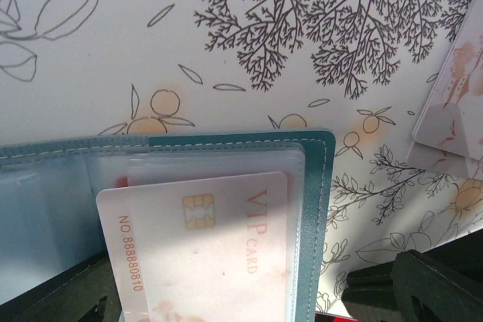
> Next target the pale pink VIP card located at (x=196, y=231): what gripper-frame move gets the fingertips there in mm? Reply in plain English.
Should be 20 millimetres left, 15 millimetres up and 2 millimetres back.
